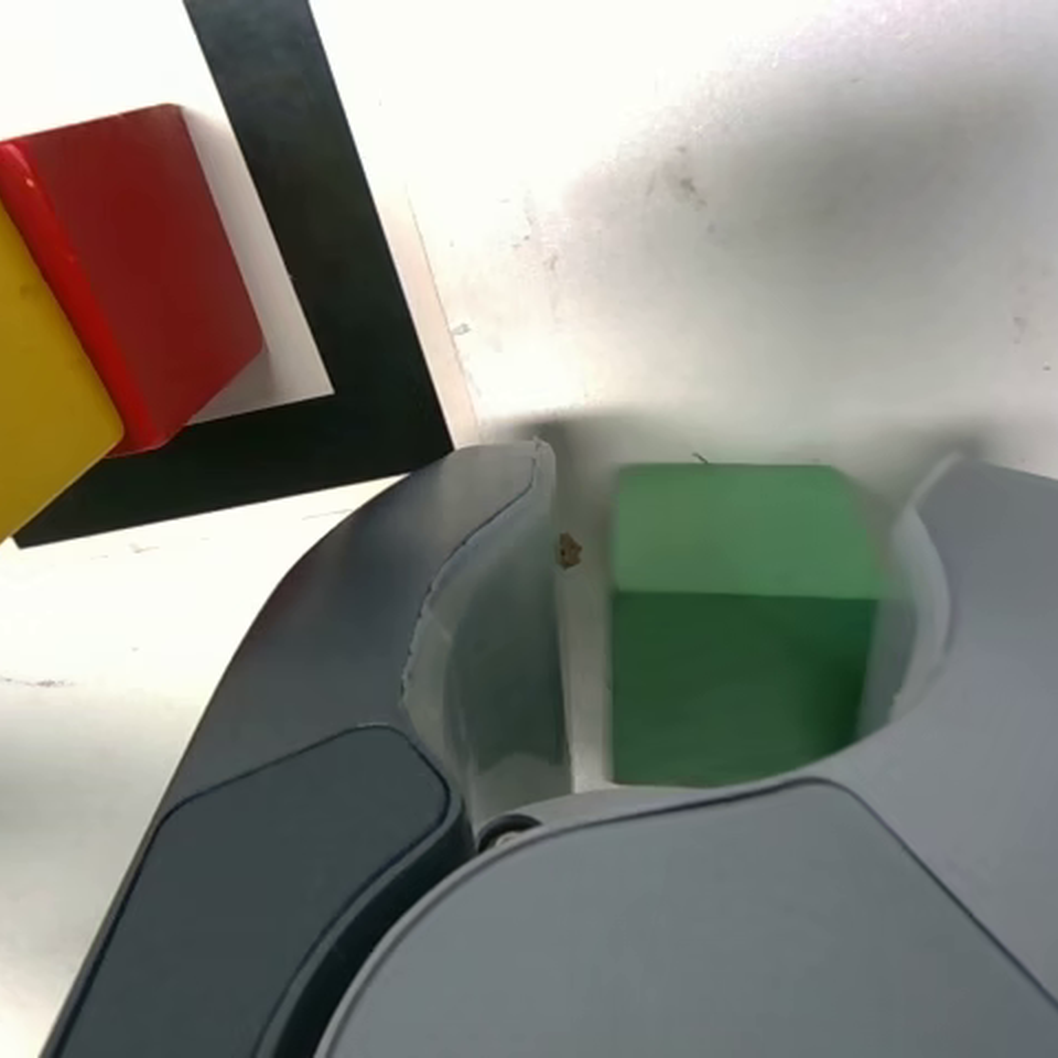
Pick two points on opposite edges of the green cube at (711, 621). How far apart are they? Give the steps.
Actual size ≈ 3.5 cm
Endpoints: (611, 621), (873, 621)
Apparent size = 873 - 611 = 262 px
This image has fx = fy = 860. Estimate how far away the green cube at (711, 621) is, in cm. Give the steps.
Distance from the camera = focal length * actual size / apparent size = 860 * 3.5 / 262 = 11.5 cm
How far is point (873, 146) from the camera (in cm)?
12.6
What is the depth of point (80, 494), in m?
0.170
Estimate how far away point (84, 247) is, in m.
0.106
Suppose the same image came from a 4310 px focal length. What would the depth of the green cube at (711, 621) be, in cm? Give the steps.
Distance from the camera = focal length * actual size / apparent size = 4310 * 3.5 / 262 = 57.6 cm
